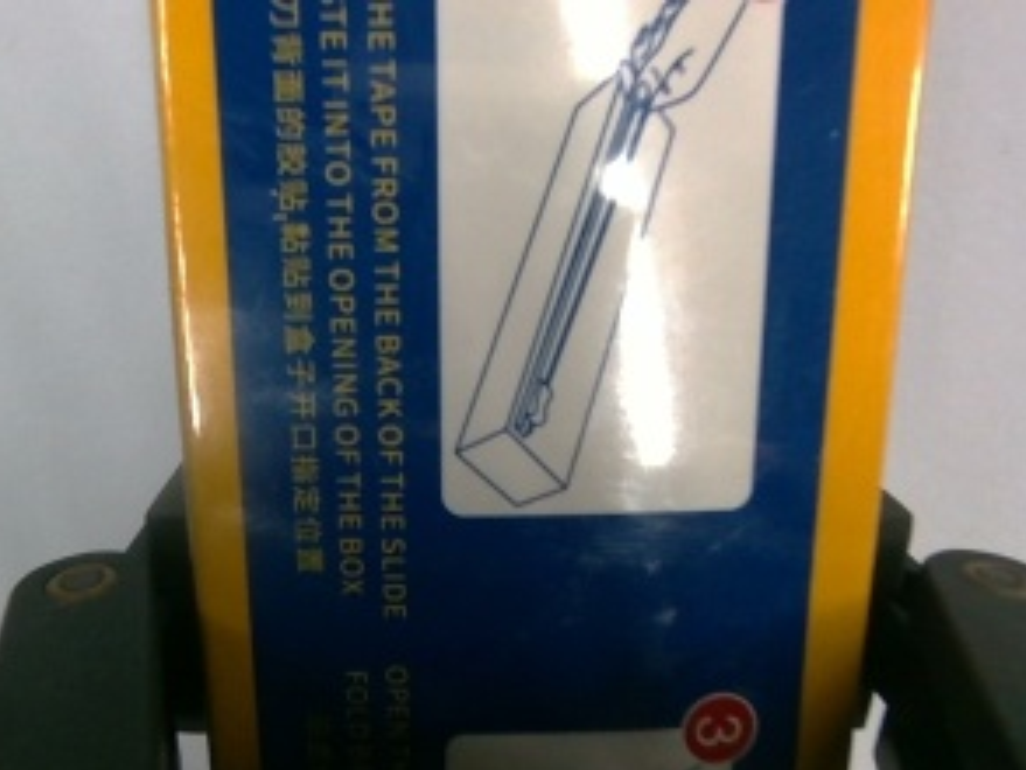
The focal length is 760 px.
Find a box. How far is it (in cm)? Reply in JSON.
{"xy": [537, 211], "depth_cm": 6.5}
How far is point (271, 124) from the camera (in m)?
0.063
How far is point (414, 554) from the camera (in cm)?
7.0
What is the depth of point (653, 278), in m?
0.066
